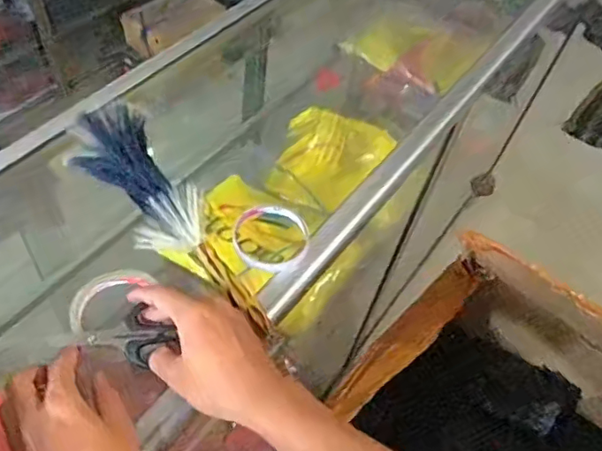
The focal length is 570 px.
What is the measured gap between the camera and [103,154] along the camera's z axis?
2.072 feet

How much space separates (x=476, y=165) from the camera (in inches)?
81.49

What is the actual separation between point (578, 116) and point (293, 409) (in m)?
2.550

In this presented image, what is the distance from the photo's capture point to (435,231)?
213.5cm

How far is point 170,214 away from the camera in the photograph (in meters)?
0.576

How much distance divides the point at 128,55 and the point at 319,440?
191.3 cm

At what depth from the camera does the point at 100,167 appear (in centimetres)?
63.8

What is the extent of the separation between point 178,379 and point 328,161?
0.544 meters

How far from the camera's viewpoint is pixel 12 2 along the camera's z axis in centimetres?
170.0

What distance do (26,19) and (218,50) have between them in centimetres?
111.4

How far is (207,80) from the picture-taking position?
0.993 m

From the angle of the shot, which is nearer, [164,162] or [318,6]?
[164,162]

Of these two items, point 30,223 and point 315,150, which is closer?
point 315,150

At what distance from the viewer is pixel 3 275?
170.7cm

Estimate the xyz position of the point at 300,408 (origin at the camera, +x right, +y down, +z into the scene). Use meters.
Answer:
(-0.001, 0.139, 0.428)

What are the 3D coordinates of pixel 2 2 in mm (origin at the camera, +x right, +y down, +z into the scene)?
(-897, -669, 1671)

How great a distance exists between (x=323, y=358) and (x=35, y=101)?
1267 millimetres

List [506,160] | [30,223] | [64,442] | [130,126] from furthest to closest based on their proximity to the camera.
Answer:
[506,160] → [30,223] → [130,126] → [64,442]

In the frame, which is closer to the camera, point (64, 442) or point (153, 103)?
point (64, 442)

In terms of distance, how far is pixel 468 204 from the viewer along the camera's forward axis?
2117mm

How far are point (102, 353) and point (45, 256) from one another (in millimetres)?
1389

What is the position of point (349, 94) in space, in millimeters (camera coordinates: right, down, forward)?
(105, -289, 1271)

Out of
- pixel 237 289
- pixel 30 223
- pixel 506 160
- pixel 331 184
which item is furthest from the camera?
pixel 506 160
